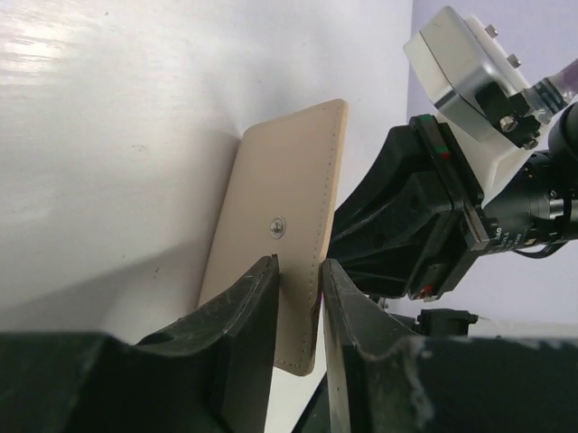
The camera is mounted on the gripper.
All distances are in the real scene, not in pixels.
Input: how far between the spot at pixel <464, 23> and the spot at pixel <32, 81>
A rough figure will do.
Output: Straight line: 14 centimeters.
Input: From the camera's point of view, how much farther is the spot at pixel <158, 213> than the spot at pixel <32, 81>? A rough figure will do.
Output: Looks like 5 centimeters.
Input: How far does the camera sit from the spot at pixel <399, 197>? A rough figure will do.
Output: Looks like 19 centimeters.
